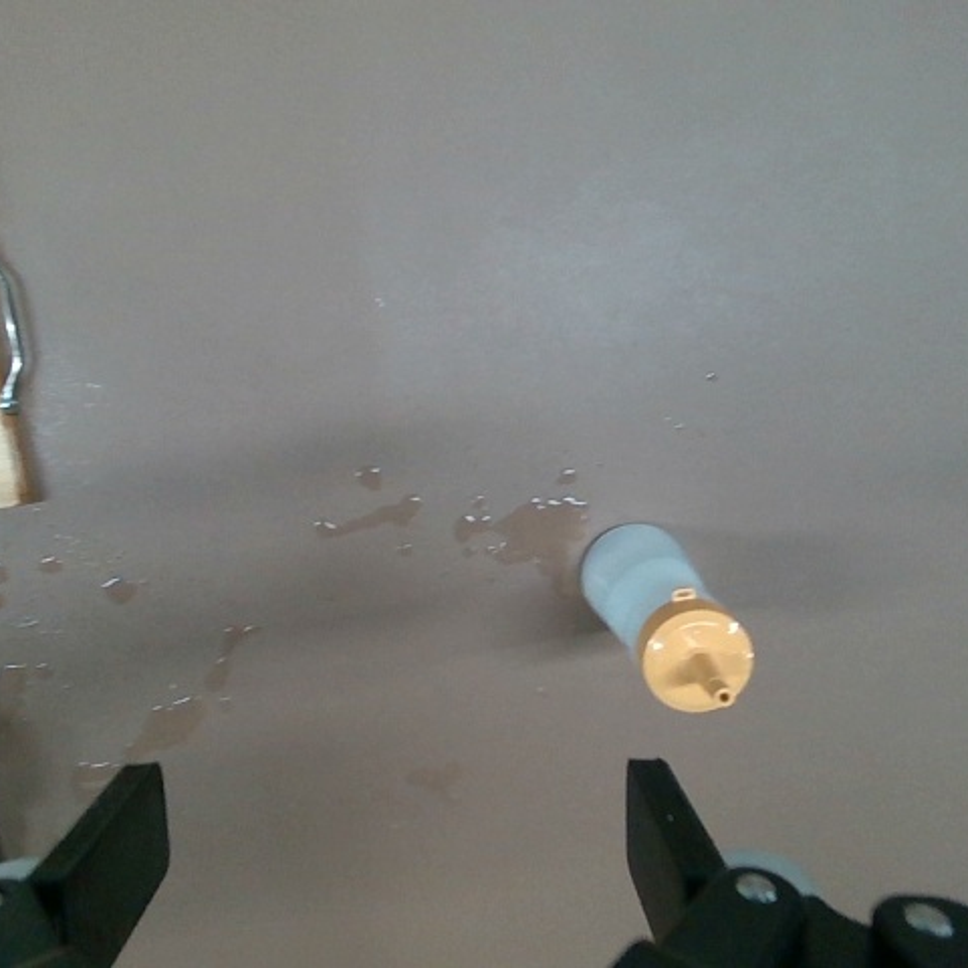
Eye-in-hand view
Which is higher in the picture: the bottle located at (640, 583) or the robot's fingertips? The bottle located at (640, 583).
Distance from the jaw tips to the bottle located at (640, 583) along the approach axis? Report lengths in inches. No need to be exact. Approximately 11 inches.
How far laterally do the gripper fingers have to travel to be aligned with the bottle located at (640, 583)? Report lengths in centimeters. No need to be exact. Right: 12 centimeters.
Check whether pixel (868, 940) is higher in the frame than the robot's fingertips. No.
